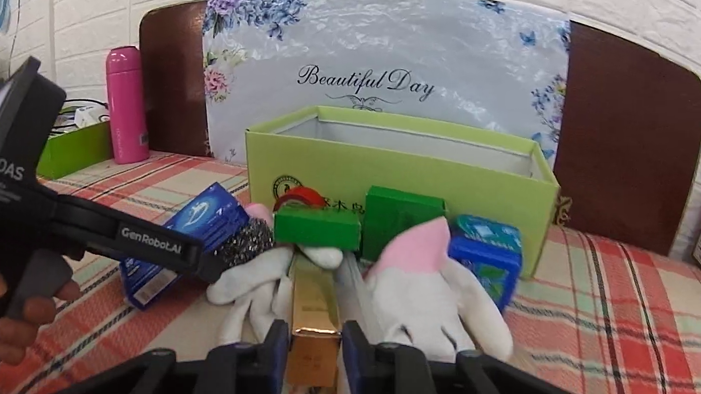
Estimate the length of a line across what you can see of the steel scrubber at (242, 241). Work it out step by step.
True size ≈ 2.3 cm
Endpoints: (237, 232), (253, 258)
Apparent size = √((253 − 237)² + (258 − 232)²) = 31 px
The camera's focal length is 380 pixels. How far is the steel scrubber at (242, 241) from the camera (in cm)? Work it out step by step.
Depth = focal length × true size / apparent size = 380 × 2.3 / 31 = 28.2 cm
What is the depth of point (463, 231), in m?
0.248
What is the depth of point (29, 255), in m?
0.149
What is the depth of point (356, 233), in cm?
25.4
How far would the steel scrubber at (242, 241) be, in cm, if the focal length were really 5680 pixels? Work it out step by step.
Depth = focal length × true size / apparent size = 5680 × 2.3 / 31 = 421.4 cm
